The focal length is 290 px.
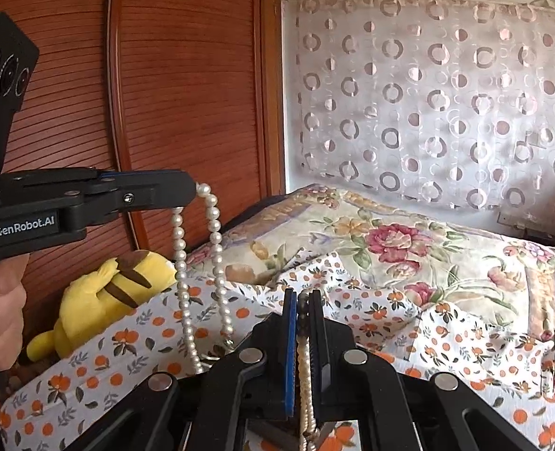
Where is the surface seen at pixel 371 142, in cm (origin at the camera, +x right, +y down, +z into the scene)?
(67.7, -60.8, 198.4)

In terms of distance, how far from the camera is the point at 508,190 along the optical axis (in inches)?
58.44

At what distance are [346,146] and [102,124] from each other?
5.738 ft

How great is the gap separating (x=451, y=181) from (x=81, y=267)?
83.23 inches

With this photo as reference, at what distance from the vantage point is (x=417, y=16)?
1.395 meters

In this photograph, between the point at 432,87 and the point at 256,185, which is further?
the point at 432,87

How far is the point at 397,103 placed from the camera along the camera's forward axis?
68.75 inches

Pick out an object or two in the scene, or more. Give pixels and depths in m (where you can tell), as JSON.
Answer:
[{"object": "pearl necklace", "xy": [215, 239]}, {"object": "yellow plush toy", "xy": [106, 291], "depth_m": 0.594}, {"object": "orange-print cloth", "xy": [445, 334], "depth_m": 0.535}, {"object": "bead strand", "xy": [306, 423]}, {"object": "wooden wardrobe", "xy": [181, 74], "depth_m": 0.913}]

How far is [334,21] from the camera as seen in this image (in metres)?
1.740

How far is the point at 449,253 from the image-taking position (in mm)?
976

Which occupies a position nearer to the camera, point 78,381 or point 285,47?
point 78,381

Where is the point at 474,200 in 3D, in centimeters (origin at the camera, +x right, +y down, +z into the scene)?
(135.5, -17.6, 167.0)

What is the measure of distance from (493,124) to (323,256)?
1.500 metres

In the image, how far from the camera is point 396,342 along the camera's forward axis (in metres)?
0.509

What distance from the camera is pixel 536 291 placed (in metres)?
0.689

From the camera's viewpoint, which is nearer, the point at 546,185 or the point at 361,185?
the point at 546,185

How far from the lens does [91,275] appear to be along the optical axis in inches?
22.05

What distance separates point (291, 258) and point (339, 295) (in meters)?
0.256
